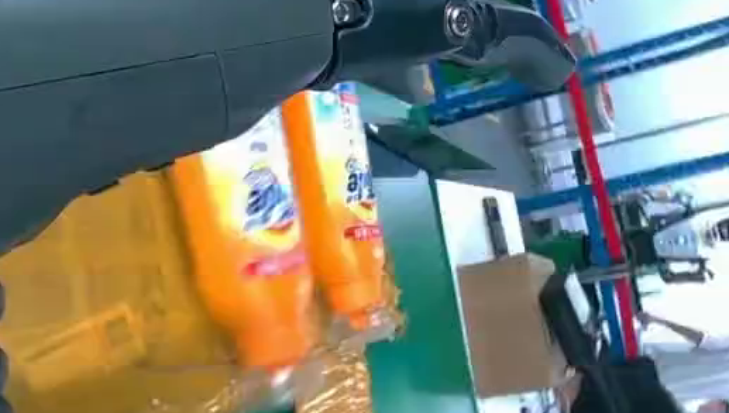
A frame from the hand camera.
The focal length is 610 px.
am i right that the surface at x=92, y=276 is further from camera than the surface at x=217, y=329 no
What is the depth value of the surface at x=44, y=250? Answer in mm. The surface at x=44, y=250 is at a depth of 326 mm.
what depth is the surface at x=75, y=238 at
Answer in mm. The image puts the surface at x=75, y=238 at a depth of 345 mm.
Guess how far the surface at x=148, y=245 is from the lens. Answer in mm. The surface at x=148, y=245 appears at a camera distance of 390 mm.
Quick one: depth of the surface at x=275, y=182? Answer in mm. The estimated depth of the surface at x=275, y=182 from the camera is 439 mm.
i need the depth for the surface at x=89, y=323
Answer in mm. By my estimate, the surface at x=89, y=323 is 341 mm from the camera.
